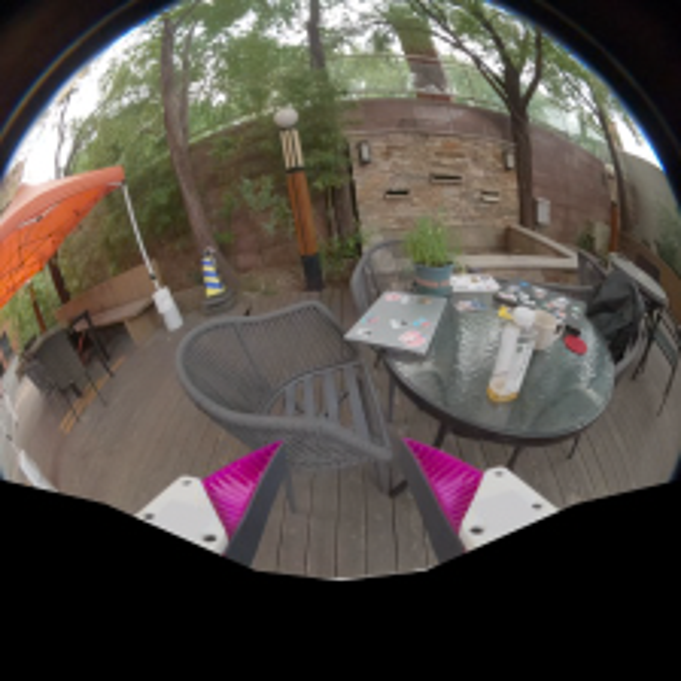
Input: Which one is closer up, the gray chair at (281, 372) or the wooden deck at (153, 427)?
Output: the gray chair
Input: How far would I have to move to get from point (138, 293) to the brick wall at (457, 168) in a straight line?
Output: about 4.55 m
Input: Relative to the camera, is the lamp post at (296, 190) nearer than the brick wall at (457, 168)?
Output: yes
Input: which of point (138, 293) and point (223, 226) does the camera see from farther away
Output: point (223, 226)
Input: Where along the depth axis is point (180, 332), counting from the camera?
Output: about 2.57 m
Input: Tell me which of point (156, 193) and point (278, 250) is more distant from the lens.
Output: point (278, 250)
